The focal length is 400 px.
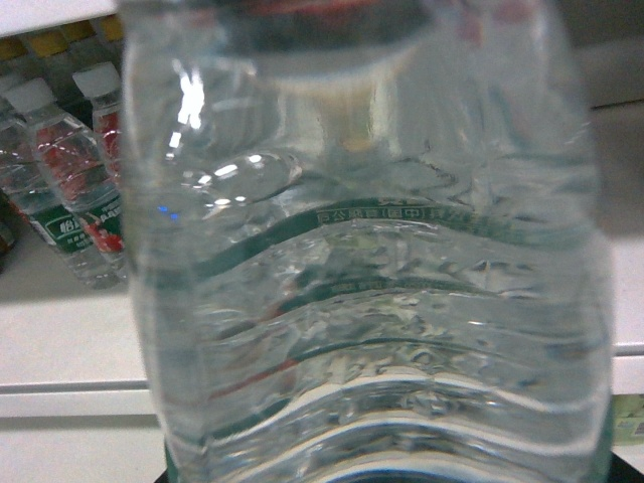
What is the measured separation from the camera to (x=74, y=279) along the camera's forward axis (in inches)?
19.48

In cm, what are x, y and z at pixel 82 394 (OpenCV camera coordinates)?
(-22.7, 13.1, 36.3)

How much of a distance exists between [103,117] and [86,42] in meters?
0.11

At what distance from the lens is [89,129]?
347mm

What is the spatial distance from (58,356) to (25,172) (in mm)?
182

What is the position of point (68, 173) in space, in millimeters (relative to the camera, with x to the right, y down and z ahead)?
(-232, -70, 352)

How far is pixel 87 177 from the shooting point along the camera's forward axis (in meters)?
0.36

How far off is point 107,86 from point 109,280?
23.7cm

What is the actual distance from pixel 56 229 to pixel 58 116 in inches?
4.84

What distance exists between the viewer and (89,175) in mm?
359

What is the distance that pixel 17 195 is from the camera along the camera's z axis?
385 mm

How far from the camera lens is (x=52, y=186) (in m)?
0.36

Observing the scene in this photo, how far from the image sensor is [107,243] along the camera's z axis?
1.306 feet

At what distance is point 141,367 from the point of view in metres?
0.36

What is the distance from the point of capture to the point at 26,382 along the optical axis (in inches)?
14.95

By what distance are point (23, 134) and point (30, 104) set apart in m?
0.05

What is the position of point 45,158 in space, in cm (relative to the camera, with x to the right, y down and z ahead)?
(-25.0, -8.2, 34.8)
